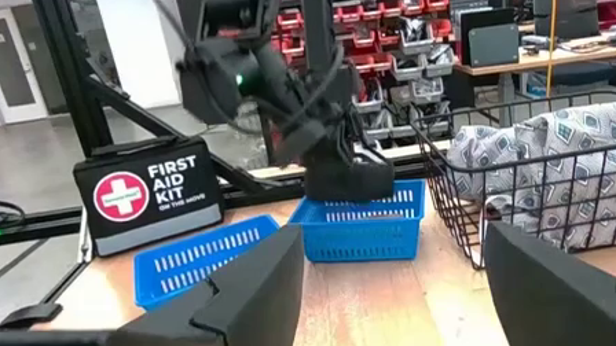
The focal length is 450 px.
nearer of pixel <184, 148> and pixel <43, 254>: pixel <184, 148>
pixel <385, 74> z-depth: 220 cm
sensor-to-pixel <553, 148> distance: 39 cm
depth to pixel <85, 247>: 64 cm
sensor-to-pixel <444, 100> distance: 216 cm
